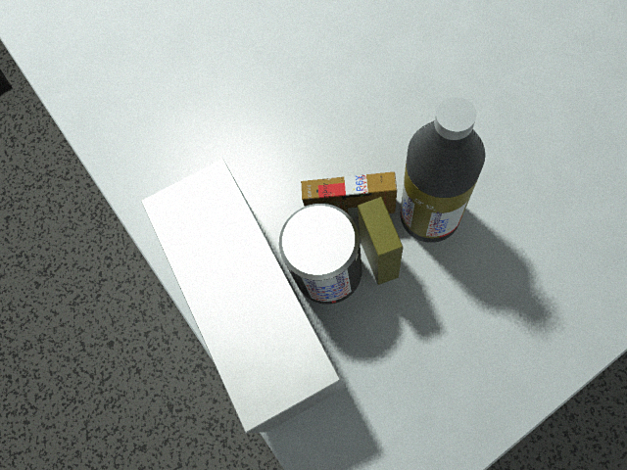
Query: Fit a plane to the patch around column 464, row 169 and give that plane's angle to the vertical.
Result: 26°
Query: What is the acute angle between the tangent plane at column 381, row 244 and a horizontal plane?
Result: 1°
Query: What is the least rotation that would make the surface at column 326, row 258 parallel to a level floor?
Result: 0°
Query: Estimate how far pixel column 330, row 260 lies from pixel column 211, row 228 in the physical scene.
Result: 12.2 centimeters
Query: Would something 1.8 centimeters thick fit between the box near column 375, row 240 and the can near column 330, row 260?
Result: No
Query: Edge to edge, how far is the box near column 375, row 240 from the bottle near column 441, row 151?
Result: 2.7 centimeters
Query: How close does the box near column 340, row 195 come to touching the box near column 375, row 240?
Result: 2.4 centimeters
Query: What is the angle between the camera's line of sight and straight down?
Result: 20°
